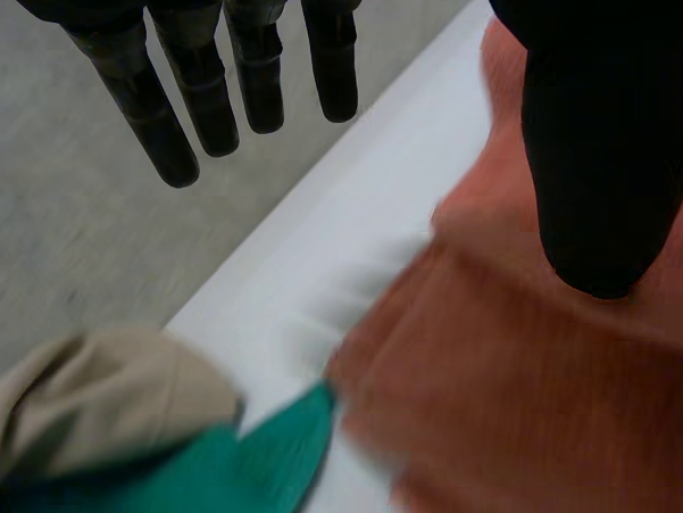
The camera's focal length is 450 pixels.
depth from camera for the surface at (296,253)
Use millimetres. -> approximately 367 millimetres
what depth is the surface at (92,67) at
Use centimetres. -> approximately 49.9 centimetres
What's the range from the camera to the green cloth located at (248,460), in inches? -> approximately 6.8 inches
